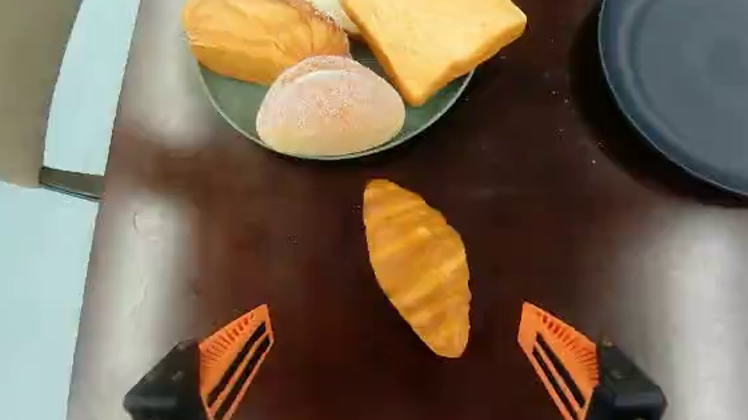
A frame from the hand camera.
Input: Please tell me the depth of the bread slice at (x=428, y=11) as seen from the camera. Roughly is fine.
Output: 25 cm
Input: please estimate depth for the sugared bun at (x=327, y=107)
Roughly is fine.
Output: 22 cm
